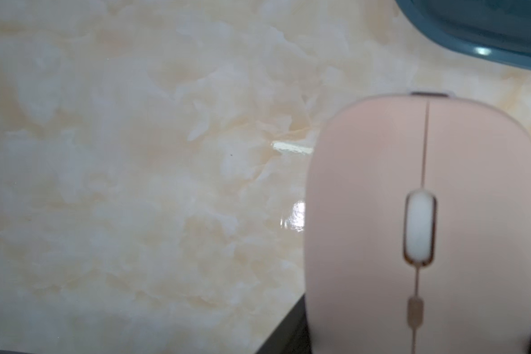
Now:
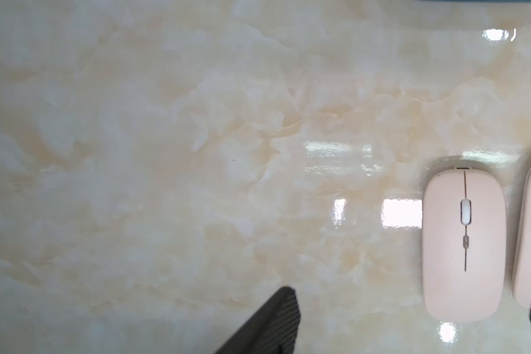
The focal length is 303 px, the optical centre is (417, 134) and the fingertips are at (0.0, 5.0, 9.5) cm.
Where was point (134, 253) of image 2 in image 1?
[98, 237]
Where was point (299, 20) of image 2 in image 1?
[324, 33]
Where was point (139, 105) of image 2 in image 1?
[139, 83]
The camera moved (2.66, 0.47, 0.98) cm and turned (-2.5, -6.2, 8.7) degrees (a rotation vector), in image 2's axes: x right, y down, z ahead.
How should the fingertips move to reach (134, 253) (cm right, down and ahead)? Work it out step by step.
Match in image 1: (98, 237)
Lens distortion: small
Corrected for the turn = (98, 237) rotated by (2.5, 6.2, -8.7) degrees = (180, 253)
Parallax in x = 180 - 134 = 46 px
Pixels from centre = 180 - 417 = -237 px
Depth = (focal length × move right - pixels from centre × move ahead) / parallax = (303 × 2.66 - (-237) × 0.98) / 46 = (805.98 - (-232.26)) / 46 = 1038.24 / 46 = 22.6 cm
Right of the camera ≈ -21.2 cm
Down from the camera ≈ 8.4 cm
From the fingertips = (right, down, depth) - fingertips = (-21.2, 8.4, 22.6) - (0.0, 5.0, 9.5) = (-21.2, 3.4, 13.1) cm
Between the fingers? no
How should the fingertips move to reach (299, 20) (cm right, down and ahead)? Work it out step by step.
Match in image 1: (324, 33)
Lens distortion: small
Corrected for the turn = (324, 33) rotated by (2.5, 6.2, -8.7) degrees = (343, 34)
Parallax in x = 343 - 299 = 44 px
Pixels from centre = 343 - 417 = -74 px
Depth = (focal length × move right - pixels from centre × move ahead) / parallax = (303 × 2.66 - (-74) × 0.98) / 44 = (805.98 - (-72.52)) / 44 = 878.5 / 44 = 20.0 cm
Right of the camera ≈ -7.8 cm
Down from the camera ≈ -7.1 cm
From the fingertips = (right, down, depth) - fingertips = (-7.8, -7.1, 20.0) - (0.0, 5.0, 9.5) = (-7.8, -12.1, 10.5) cm
Between the fingers? no
